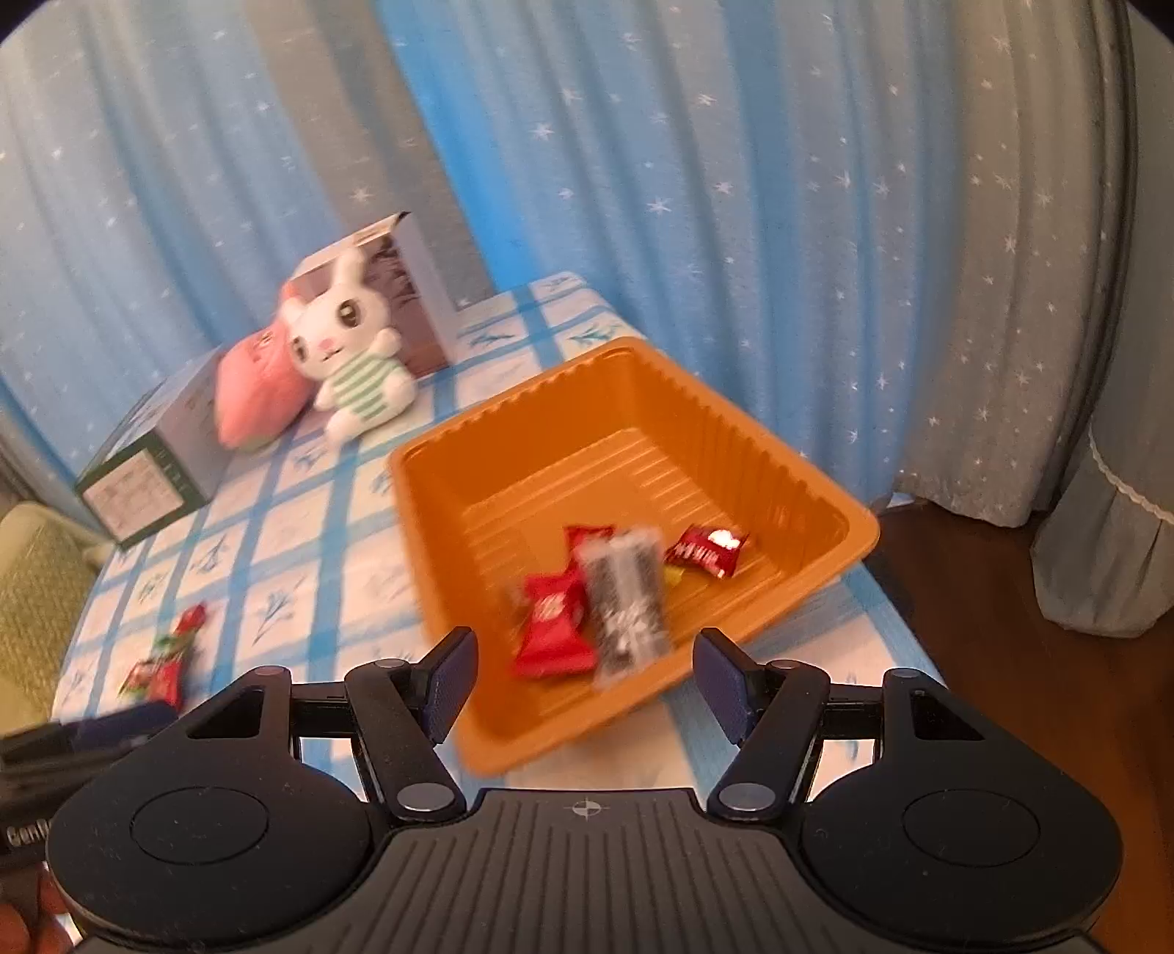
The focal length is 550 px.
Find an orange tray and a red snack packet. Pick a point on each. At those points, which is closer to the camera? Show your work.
Orange tray: at (617, 435), depth: about 44.1 cm
Red snack packet: at (706, 548), depth: about 31.6 cm
Comparison: 31.6 < 44.1
Answer: red snack packet
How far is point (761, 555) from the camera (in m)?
0.32
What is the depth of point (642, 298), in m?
0.79
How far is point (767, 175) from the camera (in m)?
0.63
